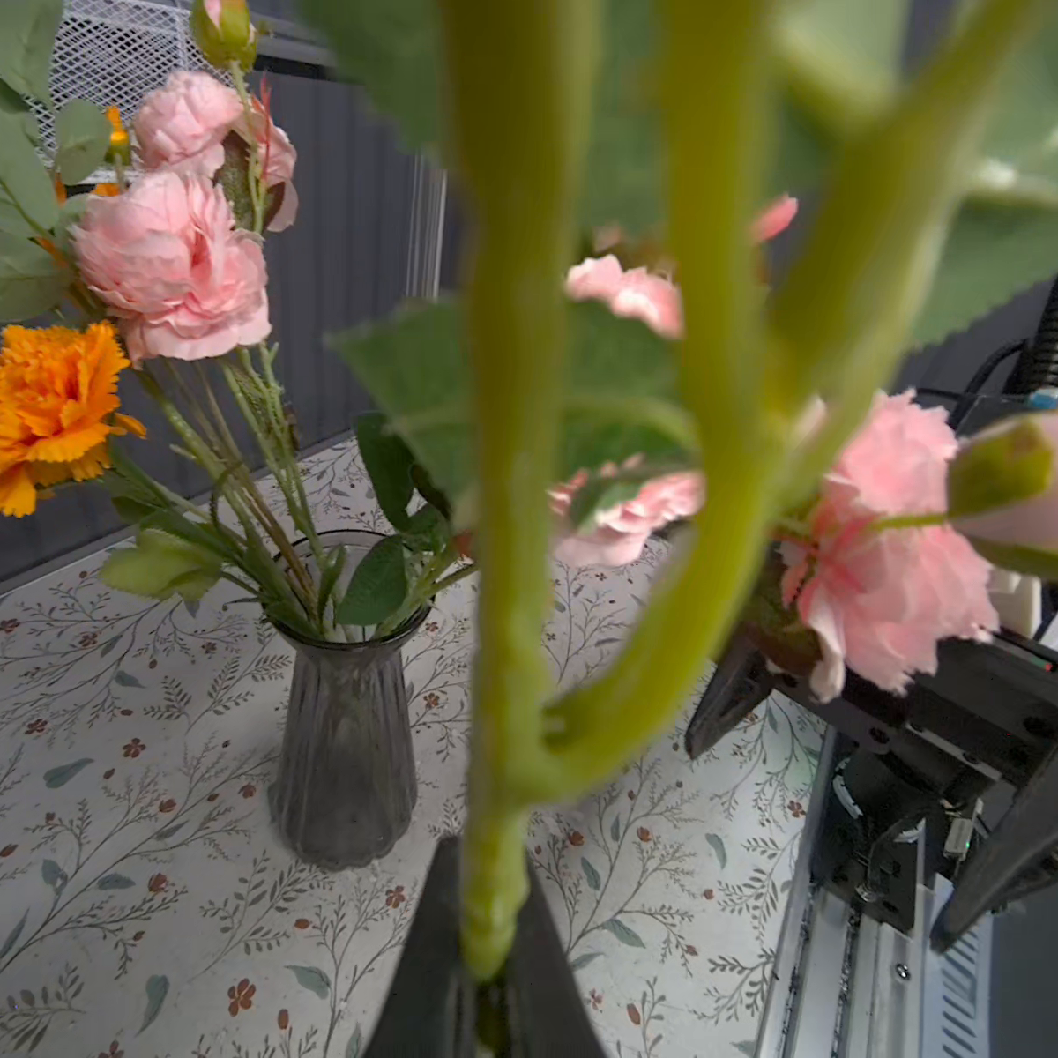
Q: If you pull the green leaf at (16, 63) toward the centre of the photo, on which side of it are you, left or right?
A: right
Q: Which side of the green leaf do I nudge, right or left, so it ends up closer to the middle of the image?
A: left
